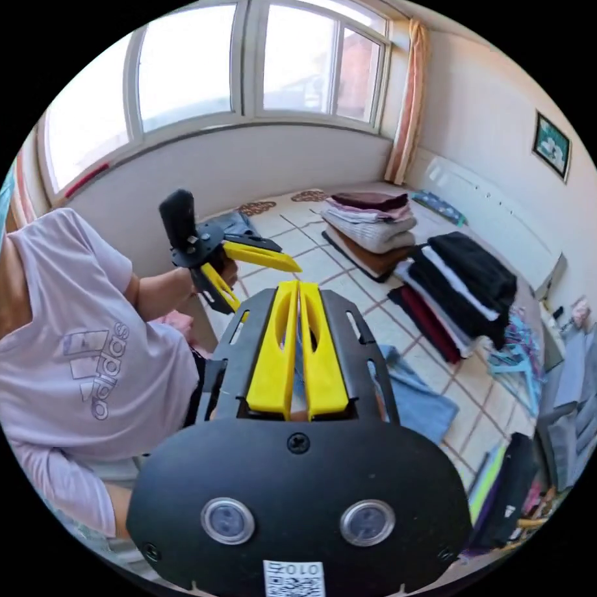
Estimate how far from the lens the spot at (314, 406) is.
5.8 centimeters
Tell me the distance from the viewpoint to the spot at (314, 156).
116.2 centimeters
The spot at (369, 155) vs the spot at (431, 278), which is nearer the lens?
the spot at (431, 278)
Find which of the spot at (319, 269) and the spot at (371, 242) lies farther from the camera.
the spot at (319, 269)
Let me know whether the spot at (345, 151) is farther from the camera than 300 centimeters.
no
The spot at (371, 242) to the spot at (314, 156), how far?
104.6 centimeters
